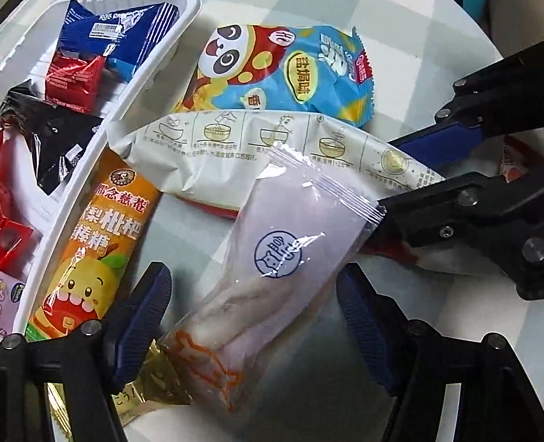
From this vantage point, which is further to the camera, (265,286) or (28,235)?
(28,235)

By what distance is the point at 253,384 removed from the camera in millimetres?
128

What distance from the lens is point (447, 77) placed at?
0.15m

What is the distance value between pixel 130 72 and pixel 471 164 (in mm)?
212

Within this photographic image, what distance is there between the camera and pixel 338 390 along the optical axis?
0.12 metres

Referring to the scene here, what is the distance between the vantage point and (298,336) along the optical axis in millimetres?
132

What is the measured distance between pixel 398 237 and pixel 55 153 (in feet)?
0.61

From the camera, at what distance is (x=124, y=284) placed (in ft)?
0.46

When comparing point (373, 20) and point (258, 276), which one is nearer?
point (258, 276)

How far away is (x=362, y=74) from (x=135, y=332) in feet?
0.47

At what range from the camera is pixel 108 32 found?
0.15 metres

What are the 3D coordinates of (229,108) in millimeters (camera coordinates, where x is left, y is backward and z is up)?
(19, -127, 51)

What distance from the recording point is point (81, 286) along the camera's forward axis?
4.52 inches

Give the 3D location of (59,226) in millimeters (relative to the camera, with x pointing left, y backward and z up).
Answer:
(102, -116, -5)

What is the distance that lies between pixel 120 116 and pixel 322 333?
14.5 cm

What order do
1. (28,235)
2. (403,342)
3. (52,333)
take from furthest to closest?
(28,235), (52,333), (403,342)

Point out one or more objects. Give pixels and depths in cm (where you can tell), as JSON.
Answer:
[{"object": "white tray", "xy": [172, 43]}, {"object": "blue panda chips bag", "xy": [287, 72], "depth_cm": 12.4}, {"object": "orange pack", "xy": [105, 240], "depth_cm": 12.6}, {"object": "gold pack", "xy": [148, 388], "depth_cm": 11.3}, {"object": "clear pink-tinted pastry pack", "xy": [282, 264]}, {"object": "long white pack", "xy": [263, 146], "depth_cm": 11.5}]

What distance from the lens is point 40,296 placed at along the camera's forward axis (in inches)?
4.38
